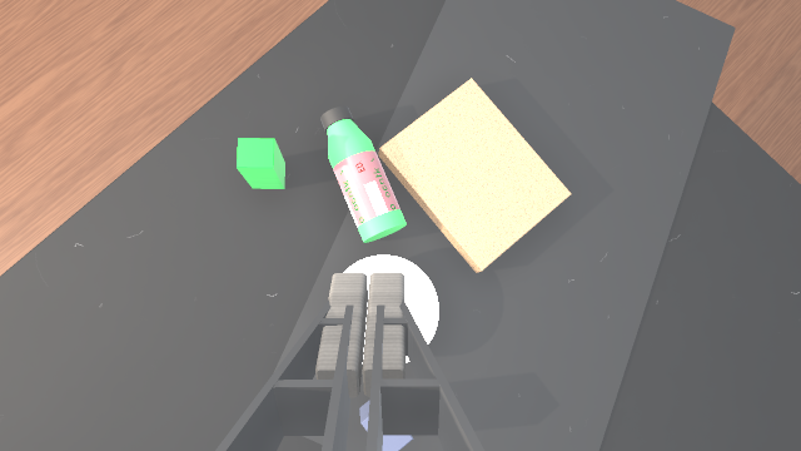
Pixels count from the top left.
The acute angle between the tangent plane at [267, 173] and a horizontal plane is 89°.
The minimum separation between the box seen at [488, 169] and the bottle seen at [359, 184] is 0.005 metres.
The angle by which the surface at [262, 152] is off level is 0°.
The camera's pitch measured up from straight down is 11°.
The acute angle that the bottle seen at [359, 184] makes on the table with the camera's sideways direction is 67°.
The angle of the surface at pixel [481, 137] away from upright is 90°.
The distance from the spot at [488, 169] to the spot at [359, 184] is 0.130 metres.
